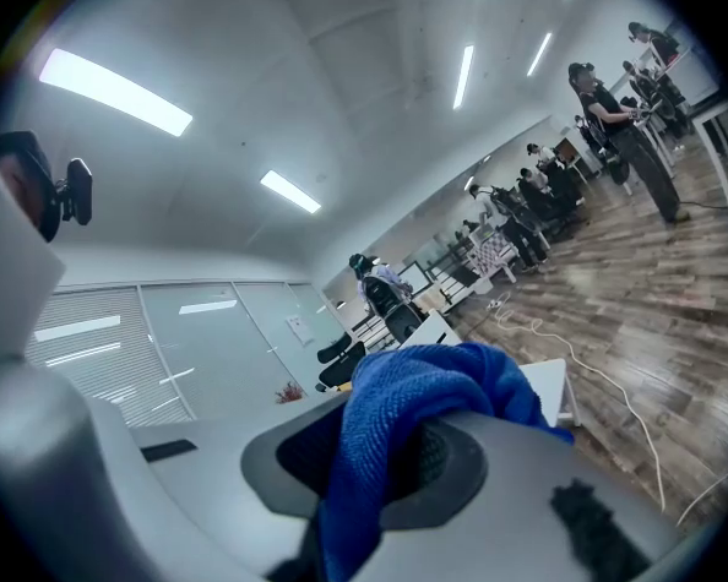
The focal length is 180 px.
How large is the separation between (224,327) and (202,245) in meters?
1.255

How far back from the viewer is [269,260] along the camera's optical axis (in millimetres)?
3033

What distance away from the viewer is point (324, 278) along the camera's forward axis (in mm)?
3956

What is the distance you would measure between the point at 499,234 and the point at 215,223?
4.217 metres

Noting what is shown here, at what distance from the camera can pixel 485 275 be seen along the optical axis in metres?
2.971

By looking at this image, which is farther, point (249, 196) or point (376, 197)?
point (376, 197)

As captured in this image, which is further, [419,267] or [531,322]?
[419,267]

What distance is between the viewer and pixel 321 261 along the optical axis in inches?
156.51

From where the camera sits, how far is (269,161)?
222.8 cm

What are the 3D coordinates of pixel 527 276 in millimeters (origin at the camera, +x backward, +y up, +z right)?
(-2084, 236, 2312)

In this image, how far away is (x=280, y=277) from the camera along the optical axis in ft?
9.857

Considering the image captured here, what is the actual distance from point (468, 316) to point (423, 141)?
3.795m

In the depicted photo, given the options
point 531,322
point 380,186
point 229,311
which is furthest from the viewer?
point 380,186

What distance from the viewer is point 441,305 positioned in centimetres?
257.4

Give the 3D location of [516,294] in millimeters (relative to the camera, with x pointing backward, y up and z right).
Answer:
(-1955, -27, 1961)

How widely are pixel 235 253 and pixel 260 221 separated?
31.17 inches

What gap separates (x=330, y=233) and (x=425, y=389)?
13.500ft

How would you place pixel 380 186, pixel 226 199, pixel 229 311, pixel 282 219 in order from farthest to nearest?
pixel 380 186
pixel 282 219
pixel 226 199
pixel 229 311

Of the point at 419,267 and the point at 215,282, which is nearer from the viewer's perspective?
the point at 215,282

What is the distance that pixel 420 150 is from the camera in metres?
3.382

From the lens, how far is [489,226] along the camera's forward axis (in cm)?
246.3

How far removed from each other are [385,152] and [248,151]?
2809mm

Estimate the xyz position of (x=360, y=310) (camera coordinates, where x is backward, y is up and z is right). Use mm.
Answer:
(-4070, -437, -69)
